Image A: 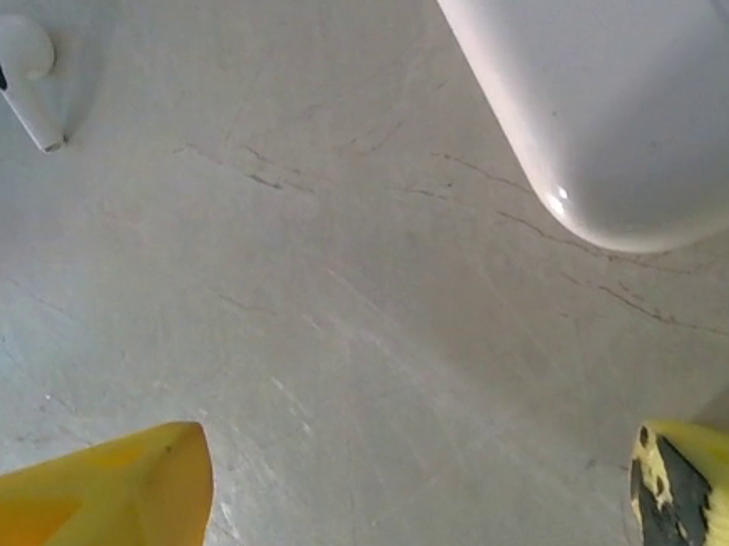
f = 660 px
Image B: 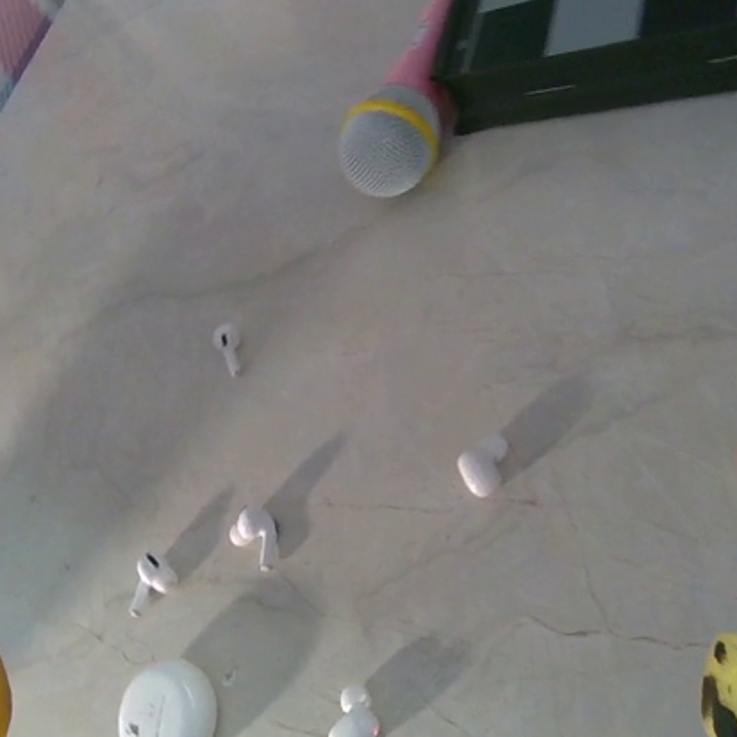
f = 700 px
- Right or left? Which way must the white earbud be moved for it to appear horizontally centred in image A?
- Right.
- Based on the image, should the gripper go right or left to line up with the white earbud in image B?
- Left.
